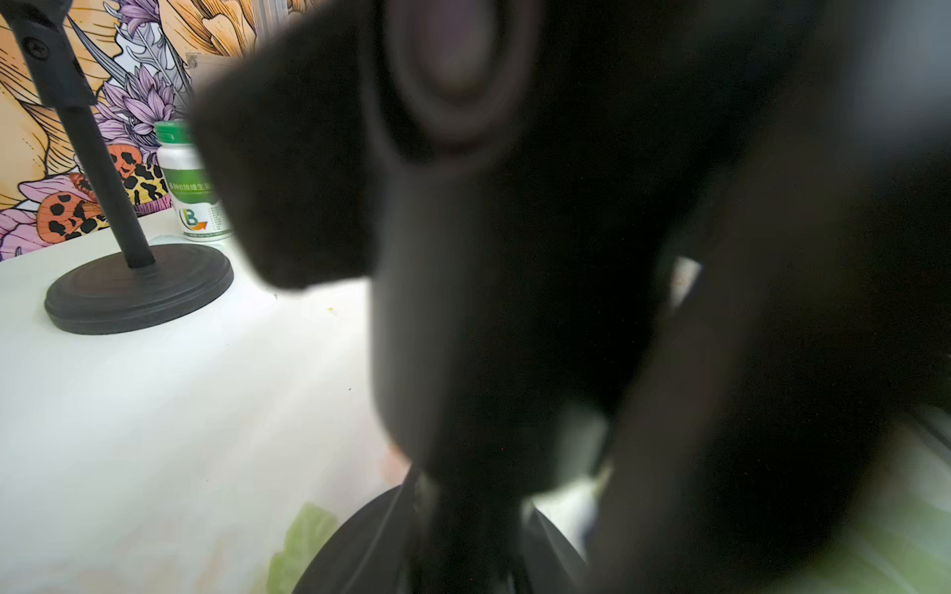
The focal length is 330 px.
**Determine the left-right offset of the thin black pole at pixel x=77, y=118 from the fingertips. Reply in plain English.**
Measured left/right from the fingertips, the thin black pole at pixel x=77, y=118 sits 9.9 in left.

**From the wrist camera's point of view, how high or low is the thin black pole at pixel x=77, y=118 relative to the gripper's aim? Reply in plain English.**
The gripper's vertical error to the thin black pole at pixel x=77, y=118, expressed in its own frame, is 3.2 in up.

**At what distance from the camera does the thin black pole at pixel x=77, y=118 appear? Reply in plain English.**
The estimated depth of the thin black pole at pixel x=77, y=118 from the camera is 8.5 in.

